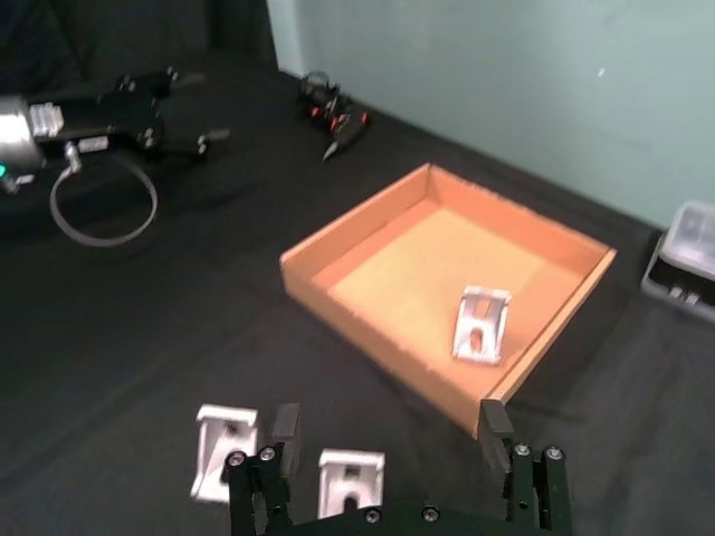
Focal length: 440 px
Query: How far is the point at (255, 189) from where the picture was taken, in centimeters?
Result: 50.1
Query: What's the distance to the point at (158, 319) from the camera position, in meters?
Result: 0.365
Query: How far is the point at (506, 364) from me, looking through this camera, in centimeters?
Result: 33.5
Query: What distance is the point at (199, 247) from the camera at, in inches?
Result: 16.9
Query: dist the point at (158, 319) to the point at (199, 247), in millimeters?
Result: 91
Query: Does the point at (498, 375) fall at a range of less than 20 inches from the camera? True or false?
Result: true
